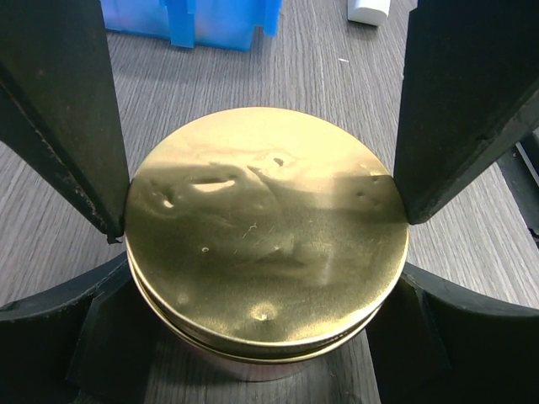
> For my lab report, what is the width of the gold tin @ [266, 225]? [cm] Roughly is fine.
8 centimeters.
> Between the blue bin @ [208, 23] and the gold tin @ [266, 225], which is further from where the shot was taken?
The blue bin.
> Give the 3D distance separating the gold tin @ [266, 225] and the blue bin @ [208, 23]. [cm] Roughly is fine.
20 centimeters.
